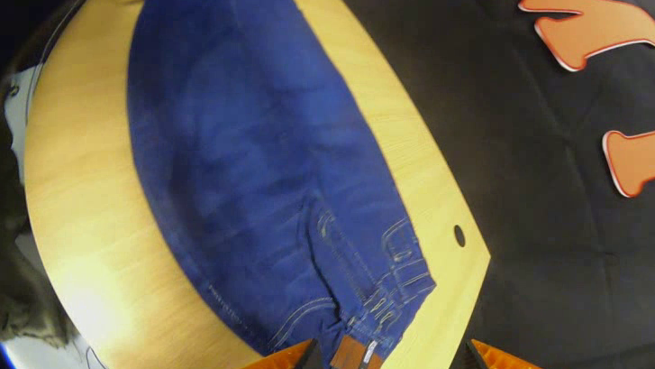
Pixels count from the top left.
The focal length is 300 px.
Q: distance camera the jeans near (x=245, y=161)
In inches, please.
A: The jeans near (x=245, y=161) sits about 10.4 inches away.
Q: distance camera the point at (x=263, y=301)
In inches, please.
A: The point at (x=263, y=301) sits about 8.4 inches away.
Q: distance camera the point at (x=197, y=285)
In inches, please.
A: The point at (x=197, y=285) sits about 7.6 inches away.
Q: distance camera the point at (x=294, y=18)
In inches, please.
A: The point at (x=294, y=18) sits about 18.4 inches away.
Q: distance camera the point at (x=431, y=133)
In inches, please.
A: The point at (x=431, y=133) sits about 26.4 inches away.
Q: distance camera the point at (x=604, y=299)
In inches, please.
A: The point at (x=604, y=299) sits about 14.9 inches away.
